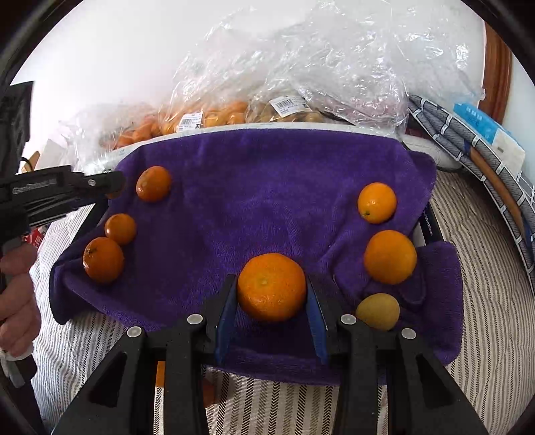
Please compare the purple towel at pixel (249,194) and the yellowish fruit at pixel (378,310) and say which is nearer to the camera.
the yellowish fruit
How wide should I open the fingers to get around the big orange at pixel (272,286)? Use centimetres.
3.6 cm
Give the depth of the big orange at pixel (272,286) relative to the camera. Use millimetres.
100 mm
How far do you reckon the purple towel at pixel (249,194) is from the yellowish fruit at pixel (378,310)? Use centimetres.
13.9 cm
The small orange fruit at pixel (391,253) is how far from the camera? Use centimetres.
10.4 cm
